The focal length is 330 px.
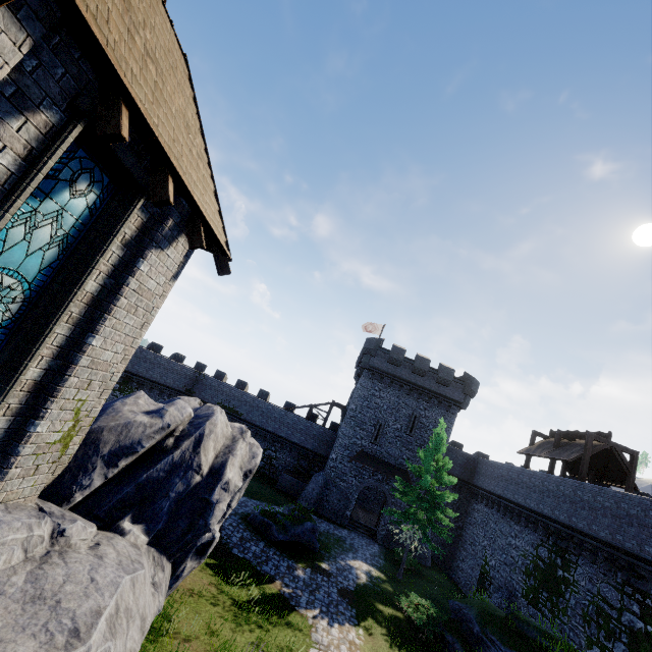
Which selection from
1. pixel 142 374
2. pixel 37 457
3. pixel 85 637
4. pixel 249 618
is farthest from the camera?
pixel 142 374

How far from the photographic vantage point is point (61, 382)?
5.16 meters

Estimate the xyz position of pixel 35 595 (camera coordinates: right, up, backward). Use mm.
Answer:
(-3569, -3306, -4000)

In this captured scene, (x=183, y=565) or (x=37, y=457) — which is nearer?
(x=37, y=457)

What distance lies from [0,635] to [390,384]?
30.8 meters

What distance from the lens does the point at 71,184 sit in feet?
14.7

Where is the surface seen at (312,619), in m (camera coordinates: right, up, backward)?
(-0.56, -12.02, -13.34)

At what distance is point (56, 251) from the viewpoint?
464 cm

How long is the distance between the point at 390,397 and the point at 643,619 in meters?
20.4

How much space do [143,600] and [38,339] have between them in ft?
14.0

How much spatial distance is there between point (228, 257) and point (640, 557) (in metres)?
21.2

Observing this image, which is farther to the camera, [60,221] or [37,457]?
[37,457]

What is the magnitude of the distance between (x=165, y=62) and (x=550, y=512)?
27816mm

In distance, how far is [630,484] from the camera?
2022cm

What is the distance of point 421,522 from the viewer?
21.3 m

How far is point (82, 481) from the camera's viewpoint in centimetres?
623

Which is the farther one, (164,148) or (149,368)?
(149,368)

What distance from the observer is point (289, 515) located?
20.0 metres

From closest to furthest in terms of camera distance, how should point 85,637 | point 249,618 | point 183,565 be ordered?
point 85,637
point 183,565
point 249,618

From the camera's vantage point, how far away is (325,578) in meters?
17.1

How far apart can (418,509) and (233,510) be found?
1222cm

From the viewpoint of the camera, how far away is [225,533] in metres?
16.6

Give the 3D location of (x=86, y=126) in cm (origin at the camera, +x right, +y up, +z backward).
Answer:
(-307, 255, -417)
